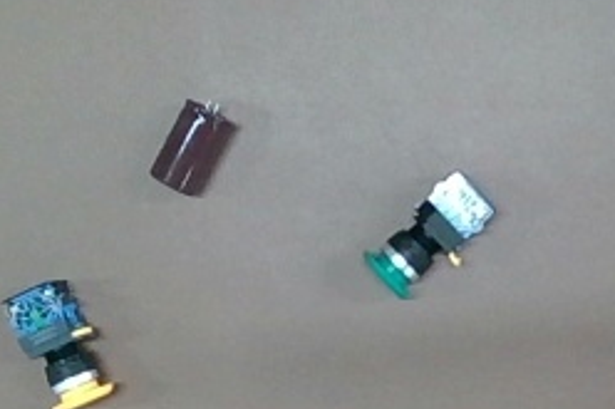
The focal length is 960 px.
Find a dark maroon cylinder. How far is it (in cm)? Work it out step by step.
Position in the image: (192, 149)
Edge pixels: (174, 186), (215, 107)
Size in pixels = sqrt((215 - 174)^2 + (186 - 107)^2) = 89 px
Actual size ≈ 5.3 cm
Distance = focal length * actual size / size in pixels = 960 * 5.3 / 89 = 57.2 cm
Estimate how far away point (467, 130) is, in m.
0.578
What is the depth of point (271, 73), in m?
0.580
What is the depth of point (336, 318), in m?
0.599
